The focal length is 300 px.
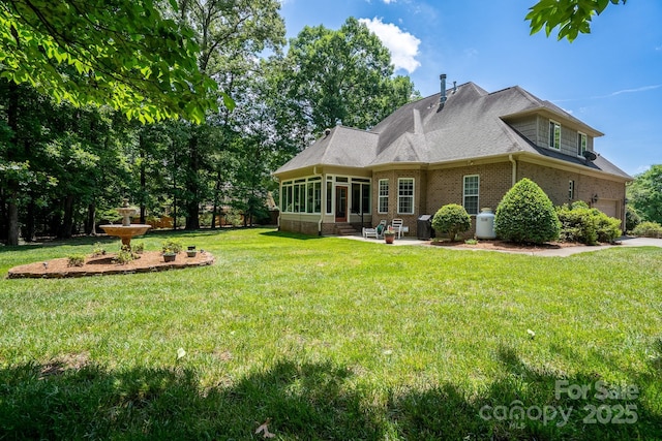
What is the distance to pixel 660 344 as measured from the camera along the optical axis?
3.02 m

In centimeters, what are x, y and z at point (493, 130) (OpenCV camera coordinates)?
(750, -414, 1391)

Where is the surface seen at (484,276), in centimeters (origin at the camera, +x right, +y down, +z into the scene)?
(316, 115, 621)

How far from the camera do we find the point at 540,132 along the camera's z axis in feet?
46.6

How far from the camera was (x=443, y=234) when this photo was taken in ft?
47.1

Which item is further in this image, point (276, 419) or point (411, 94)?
point (411, 94)

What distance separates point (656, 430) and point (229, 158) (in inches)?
1009

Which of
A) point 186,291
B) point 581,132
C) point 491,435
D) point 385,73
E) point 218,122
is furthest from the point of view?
point 385,73

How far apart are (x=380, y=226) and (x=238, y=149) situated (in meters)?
18.2

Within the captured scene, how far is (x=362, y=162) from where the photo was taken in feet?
57.3

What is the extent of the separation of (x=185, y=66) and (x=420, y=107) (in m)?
20.2

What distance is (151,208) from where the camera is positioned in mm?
21609

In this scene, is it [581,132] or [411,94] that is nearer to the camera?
[581,132]

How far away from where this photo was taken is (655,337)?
10.6 ft

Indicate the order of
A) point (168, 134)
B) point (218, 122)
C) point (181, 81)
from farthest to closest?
1. point (218, 122)
2. point (168, 134)
3. point (181, 81)

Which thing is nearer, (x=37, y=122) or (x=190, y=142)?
(x=37, y=122)

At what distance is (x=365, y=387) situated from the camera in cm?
231

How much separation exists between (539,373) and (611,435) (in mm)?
677

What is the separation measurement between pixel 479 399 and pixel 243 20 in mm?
29265

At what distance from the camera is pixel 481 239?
12422 mm

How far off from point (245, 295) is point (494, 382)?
143 inches

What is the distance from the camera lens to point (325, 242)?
43.4 feet

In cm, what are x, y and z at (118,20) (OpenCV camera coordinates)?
(-164, -155, 233)
